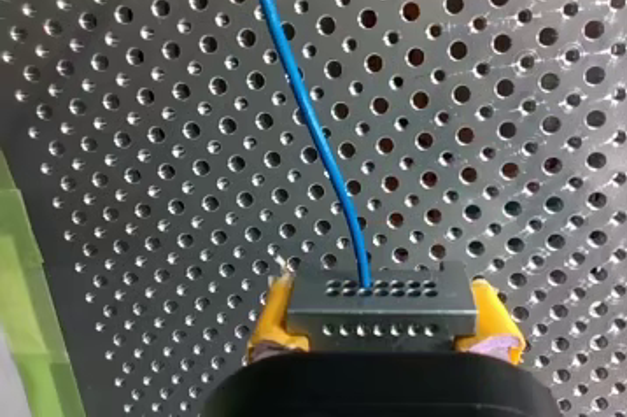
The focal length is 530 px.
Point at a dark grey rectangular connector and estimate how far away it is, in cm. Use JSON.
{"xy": [405, 316], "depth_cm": 11.4}
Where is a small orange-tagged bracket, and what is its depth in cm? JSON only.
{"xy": [496, 325], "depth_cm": 11.7}
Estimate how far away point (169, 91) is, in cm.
27.2
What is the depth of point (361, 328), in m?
0.12
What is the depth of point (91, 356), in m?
0.34
